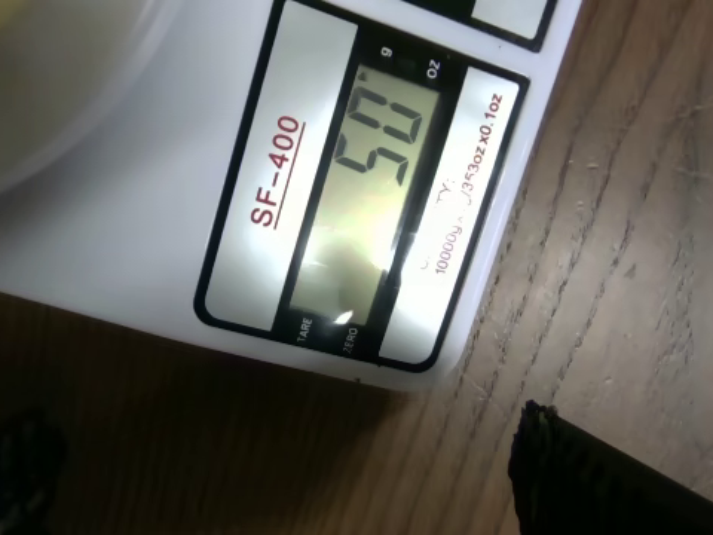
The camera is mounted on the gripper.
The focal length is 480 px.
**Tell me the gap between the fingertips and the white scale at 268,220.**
roughly 1.7 in

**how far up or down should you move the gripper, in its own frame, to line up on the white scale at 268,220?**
It's 1.5 in up in the gripper's frame.

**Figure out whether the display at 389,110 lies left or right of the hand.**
That's right.

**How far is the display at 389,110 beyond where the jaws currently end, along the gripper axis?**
About 1.3 in along the axis.

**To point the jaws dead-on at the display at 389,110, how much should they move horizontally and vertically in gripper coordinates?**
The gripper should go 0.8 in right and 2.3 in up.

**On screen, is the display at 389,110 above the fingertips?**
Yes.

